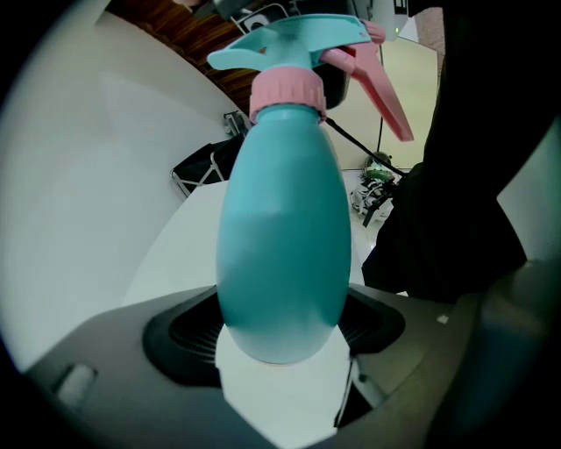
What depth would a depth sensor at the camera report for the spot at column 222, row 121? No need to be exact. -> 1732 millimeters
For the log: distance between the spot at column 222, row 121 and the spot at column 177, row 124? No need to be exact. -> 986 millimeters
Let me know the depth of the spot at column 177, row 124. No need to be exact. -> 968 millimeters
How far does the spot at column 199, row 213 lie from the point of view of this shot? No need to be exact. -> 406 millimeters
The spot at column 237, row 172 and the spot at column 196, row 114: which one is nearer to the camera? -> the spot at column 237, row 172
